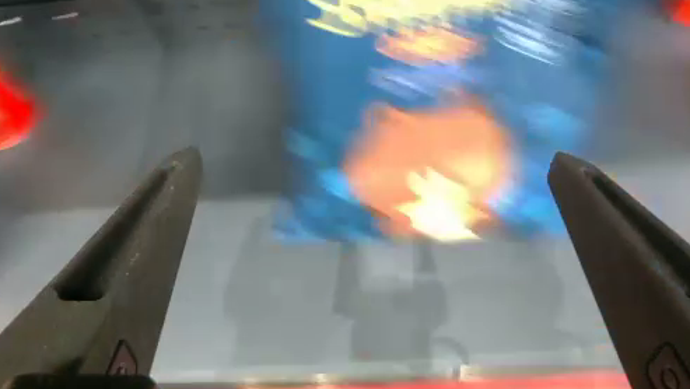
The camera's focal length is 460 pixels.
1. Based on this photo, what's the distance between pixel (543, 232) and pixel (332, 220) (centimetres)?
14.6
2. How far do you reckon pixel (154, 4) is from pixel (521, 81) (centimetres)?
30.1
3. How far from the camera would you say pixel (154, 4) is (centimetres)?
37.7
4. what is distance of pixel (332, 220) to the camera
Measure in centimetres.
28.1
